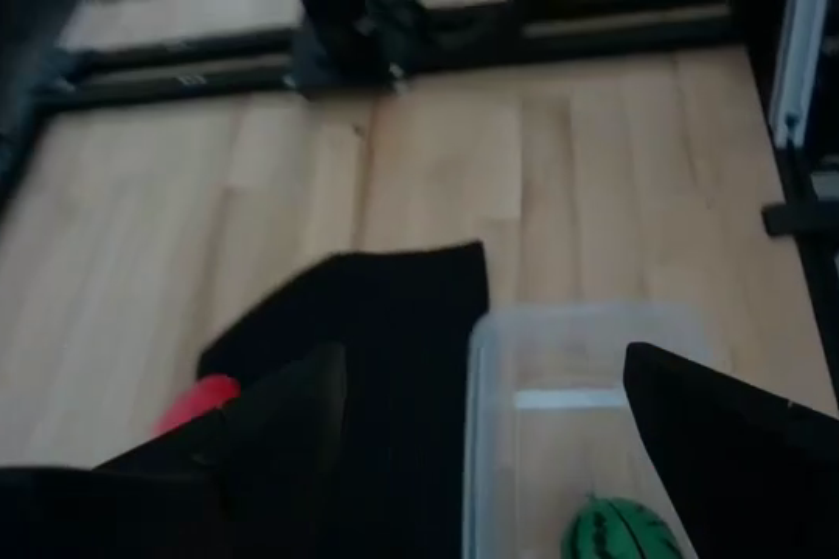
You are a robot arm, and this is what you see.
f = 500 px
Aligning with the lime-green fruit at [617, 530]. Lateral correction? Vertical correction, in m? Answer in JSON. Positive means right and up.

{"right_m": 0.086, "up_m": -0.167}

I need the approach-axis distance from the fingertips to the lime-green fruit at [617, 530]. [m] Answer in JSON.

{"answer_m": 0.116}

